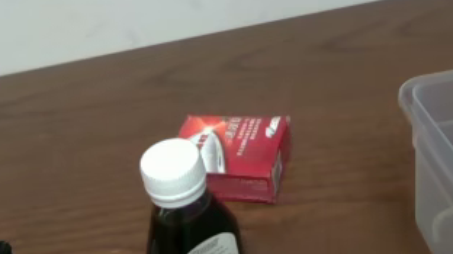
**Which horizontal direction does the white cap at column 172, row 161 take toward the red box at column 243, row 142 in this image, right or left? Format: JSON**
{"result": "right"}

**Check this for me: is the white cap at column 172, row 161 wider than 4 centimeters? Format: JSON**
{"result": false}

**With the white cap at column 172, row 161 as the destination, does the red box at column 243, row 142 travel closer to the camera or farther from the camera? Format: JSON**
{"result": "closer"}

